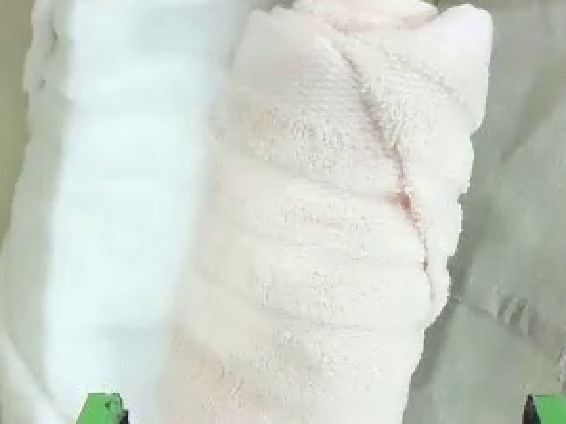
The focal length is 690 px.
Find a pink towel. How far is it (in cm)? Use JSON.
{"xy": [312, 295], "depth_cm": 18.3}
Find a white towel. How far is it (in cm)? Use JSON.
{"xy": [148, 0], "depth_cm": 18.7}
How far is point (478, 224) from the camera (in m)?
0.30
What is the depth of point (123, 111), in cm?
19.7
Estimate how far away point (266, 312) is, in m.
0.18
